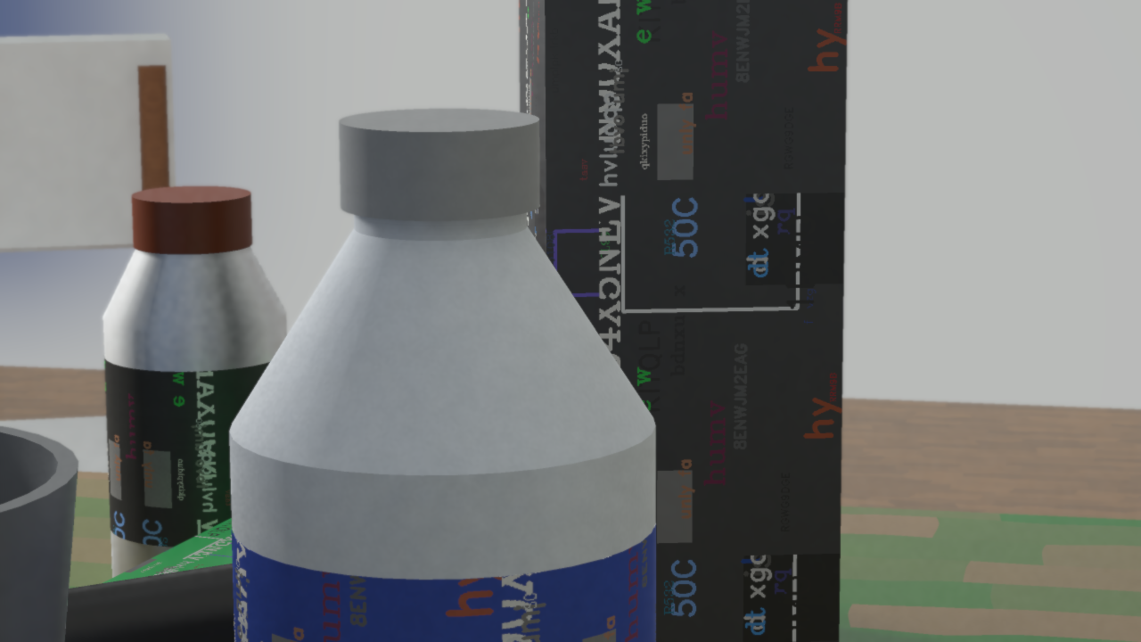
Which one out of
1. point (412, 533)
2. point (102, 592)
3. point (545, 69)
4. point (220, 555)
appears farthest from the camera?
point (220, 555)

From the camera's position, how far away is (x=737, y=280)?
0.58 metres

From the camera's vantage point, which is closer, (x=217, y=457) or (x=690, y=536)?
(x=690, y=536)

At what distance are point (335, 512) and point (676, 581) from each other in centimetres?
19.6

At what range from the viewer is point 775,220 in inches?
22.86

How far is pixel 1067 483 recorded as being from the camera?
14.799ft

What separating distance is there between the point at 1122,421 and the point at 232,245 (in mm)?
4364

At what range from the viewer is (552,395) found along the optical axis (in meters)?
0.41

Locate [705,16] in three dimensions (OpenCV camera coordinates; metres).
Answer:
(0.027, -0.061, 0.572)

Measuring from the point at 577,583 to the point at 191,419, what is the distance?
0.31 meters

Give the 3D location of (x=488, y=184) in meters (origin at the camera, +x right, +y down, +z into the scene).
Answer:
(-0.012, -0.020, 0.415)

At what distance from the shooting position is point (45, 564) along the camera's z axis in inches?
15.92

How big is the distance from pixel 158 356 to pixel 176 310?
0.01 m

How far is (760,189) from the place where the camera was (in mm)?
579

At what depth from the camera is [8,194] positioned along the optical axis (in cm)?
284.9

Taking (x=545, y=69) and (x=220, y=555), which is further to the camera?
(x=220, y=555)

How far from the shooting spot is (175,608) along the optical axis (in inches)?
19.53
